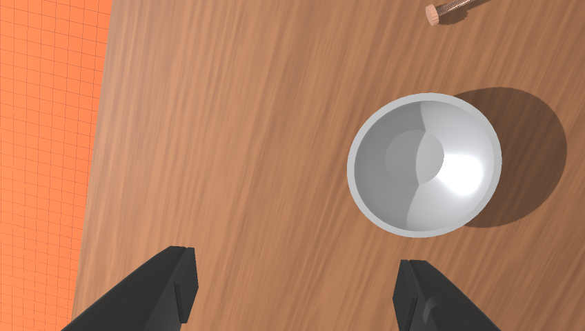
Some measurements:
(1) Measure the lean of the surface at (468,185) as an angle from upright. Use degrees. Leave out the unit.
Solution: 43
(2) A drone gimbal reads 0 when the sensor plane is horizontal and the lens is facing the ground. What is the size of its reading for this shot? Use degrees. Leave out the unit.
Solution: 17
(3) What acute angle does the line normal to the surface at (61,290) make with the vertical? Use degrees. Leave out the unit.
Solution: 0
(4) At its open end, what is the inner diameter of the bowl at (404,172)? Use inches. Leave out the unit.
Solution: 3
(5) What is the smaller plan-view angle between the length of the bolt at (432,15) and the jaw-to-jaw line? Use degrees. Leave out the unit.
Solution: 26
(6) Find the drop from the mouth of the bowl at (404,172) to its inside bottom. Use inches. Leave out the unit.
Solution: 1
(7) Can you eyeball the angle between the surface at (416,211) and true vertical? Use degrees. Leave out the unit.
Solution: 45
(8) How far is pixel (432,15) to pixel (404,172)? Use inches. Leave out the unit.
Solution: 4
